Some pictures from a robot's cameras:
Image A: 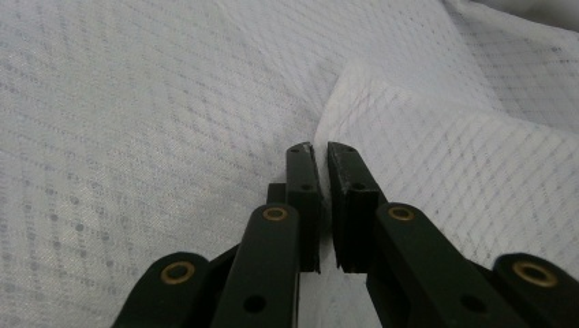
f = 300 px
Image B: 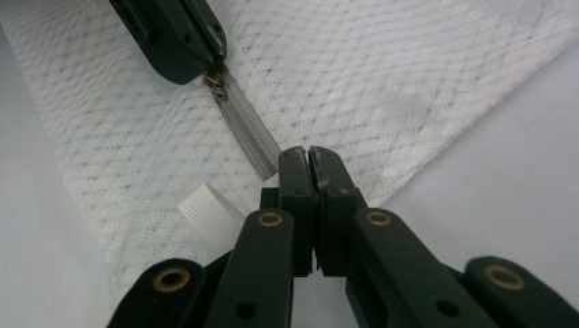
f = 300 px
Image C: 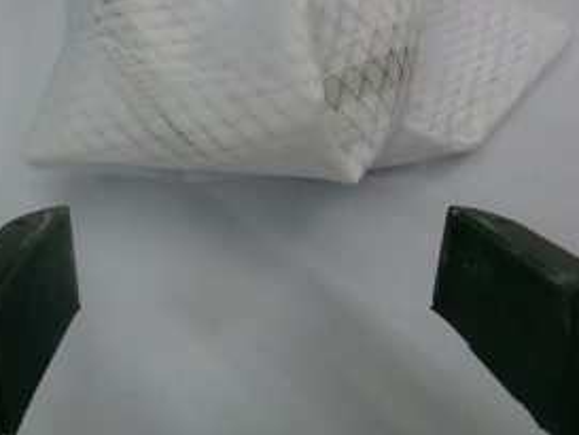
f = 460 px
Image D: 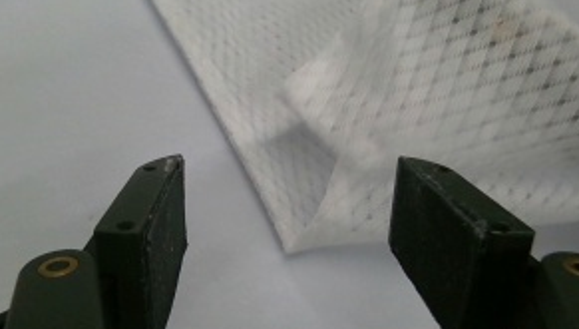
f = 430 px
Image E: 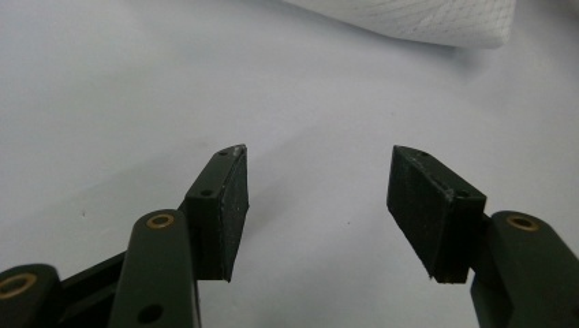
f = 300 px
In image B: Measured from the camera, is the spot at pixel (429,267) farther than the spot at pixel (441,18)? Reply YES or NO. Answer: NO
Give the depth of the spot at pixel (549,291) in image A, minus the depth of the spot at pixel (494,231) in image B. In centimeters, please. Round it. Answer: -4 cm
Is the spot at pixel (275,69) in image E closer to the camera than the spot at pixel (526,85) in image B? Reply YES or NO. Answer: NO
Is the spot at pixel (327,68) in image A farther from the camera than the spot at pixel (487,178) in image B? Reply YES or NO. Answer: YES
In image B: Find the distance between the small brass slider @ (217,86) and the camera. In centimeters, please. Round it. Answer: 13 cm
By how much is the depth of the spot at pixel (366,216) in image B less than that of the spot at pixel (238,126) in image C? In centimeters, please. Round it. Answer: 5 cm
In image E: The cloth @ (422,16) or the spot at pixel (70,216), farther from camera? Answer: the cloth @ (422,16)
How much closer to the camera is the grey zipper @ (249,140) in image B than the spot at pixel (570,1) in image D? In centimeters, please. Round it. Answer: 19 cm
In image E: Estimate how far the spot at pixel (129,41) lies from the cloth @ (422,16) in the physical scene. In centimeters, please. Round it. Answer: 17 cm
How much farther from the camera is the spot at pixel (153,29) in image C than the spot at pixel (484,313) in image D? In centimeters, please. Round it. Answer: 6 cm
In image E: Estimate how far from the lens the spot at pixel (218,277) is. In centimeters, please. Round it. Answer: 8 cm
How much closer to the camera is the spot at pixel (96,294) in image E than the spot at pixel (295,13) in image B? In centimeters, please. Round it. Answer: 9 cm
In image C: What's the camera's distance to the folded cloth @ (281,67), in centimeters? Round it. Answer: 12 cm
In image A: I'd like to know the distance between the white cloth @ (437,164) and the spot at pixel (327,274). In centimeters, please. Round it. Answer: 8 cm
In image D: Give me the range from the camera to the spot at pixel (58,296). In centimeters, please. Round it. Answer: 6 cm
